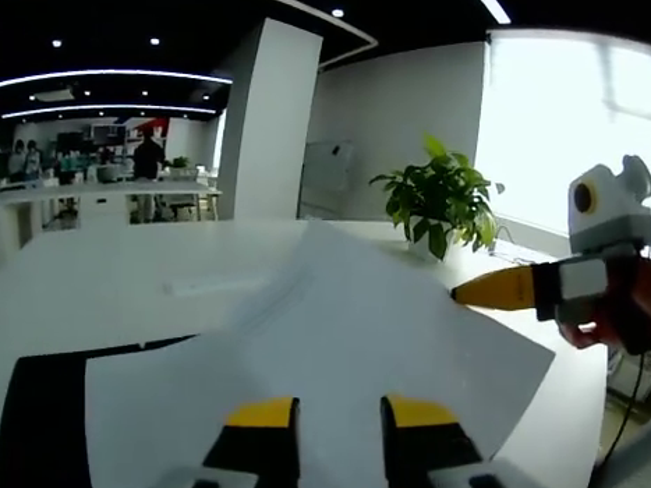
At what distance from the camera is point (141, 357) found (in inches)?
10.32

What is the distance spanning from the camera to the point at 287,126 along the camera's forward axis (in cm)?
282.7

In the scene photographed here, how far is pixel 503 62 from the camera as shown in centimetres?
192.3

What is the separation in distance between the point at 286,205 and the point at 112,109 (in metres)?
5.079

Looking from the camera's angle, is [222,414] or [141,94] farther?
[141,94]

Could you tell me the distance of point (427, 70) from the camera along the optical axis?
8.393ft

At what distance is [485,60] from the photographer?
203.3cm

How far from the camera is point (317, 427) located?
204 millimetres

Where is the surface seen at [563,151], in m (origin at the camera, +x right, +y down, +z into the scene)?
(1.820, -0.764, 1.633)

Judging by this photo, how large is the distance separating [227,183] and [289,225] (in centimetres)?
197.0

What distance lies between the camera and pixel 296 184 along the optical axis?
10.190 feet

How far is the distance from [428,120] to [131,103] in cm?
585.8

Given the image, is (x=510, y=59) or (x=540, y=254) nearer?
(x=540, y=254)

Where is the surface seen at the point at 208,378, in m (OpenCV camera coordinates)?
(-0.118, 0.130, 0.252)

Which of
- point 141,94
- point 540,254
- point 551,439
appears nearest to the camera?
point 551,439

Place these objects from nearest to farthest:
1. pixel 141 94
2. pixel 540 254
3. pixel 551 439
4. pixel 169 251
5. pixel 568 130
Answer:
pixel 551 439 < pixel 169 251 < pixel 540 254 < pixel 568 130 < pixel 141 94

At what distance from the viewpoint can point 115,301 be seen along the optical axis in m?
0.366

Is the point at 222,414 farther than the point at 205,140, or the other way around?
the point at 205,140

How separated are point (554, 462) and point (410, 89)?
3245mm

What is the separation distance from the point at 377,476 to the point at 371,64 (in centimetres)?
387.9

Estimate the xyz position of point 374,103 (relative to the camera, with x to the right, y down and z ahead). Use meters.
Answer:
(0.548, -1.646, 3.127)

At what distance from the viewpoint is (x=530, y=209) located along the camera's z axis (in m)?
1.899

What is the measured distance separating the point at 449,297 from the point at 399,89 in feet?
10.733
